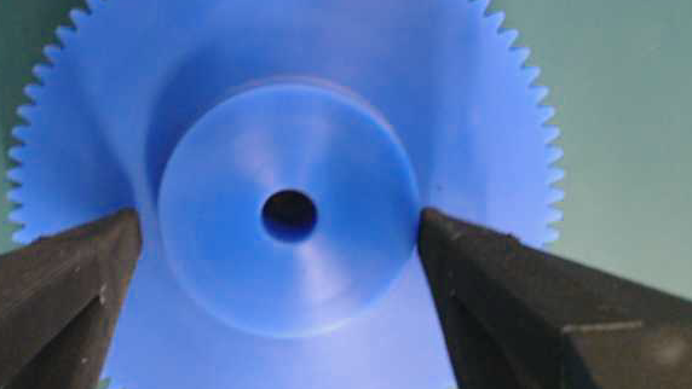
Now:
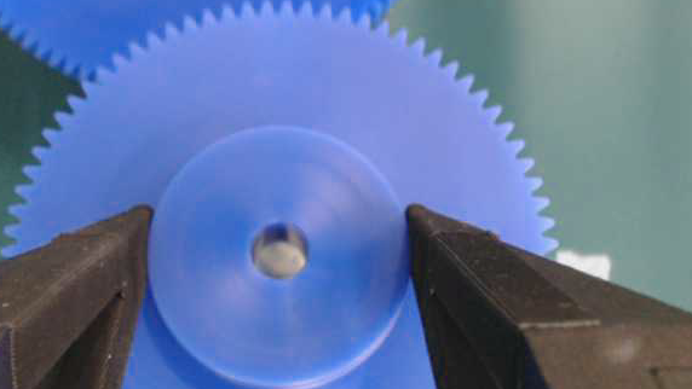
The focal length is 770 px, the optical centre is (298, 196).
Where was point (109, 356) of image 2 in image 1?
moved
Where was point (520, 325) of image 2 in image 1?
on the gripper
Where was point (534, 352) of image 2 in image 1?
on the gripper
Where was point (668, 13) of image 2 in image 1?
out of view
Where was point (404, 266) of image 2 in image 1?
moved
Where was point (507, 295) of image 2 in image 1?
on the gripper
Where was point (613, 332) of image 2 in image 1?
on the gripper
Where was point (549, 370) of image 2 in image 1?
on the gripper
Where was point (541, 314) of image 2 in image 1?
on the gripper
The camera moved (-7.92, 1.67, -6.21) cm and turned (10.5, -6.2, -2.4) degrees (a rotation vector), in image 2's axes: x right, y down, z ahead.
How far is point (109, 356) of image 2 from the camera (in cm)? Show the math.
Same point in image 1: it moved, so can't triangulate
Estimated depth ≈ 14.2 cm
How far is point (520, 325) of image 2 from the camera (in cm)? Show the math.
Same point in image 1: it moves with the camera, so can't triangulate
Estimated depth ≈ 9.8 cm
